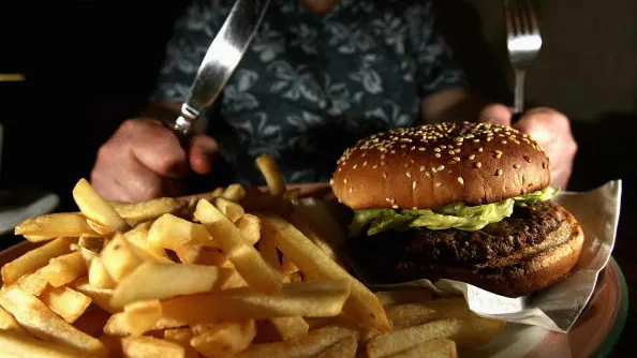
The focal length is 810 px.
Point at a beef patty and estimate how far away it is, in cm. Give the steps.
Position in the image: (463, 242)
Opposite edges: (354, 257), (568, 225)
Apparent size = √((568 − 354)² + (257 − 225)²) = 216 px
True size ≈ 10.6 cm
Distance from the camera = focal length × true size / apparent size = 810 × 10.6 / 216 = 39.8 cm
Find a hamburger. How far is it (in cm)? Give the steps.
Position in the image: (457, 208)
Opposite edges: (332, 178), (581, 238)
Apparent size = √((581 − 332)² + (238 − 178)²) = 256 px
True size ≈ 12.6 cm
Distance from the camera = focal length × true size / apparent size = 810 × 12.6 / 256 = 39.9 cm
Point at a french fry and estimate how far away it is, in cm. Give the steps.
Position in the image: (258, 302)
Opposite edges: (162, 311), (349, 294)
Apparent size = √((349 − 162)² + (311 − 294)²) = 188 px
True size ≈ 7.3 cm
Distance from the camera = focal length × true size / apparent size = 810 × 7.3 / 188 = 31.5 cm
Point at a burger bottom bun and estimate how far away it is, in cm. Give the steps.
Position in the image: (521, 268)
Opposite edges: (427, 278), (580, 253)
Apparent size = √((580 − 427)² + (278 − 253)²) = 155 px
True size ≈ 7.4 cm
Distance from the camera = focal length × true size / apparent size = 810 × 7.4 / 155 = 38.7 cm
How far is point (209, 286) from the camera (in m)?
0.319
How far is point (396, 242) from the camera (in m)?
0.409
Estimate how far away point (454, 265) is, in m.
0.387
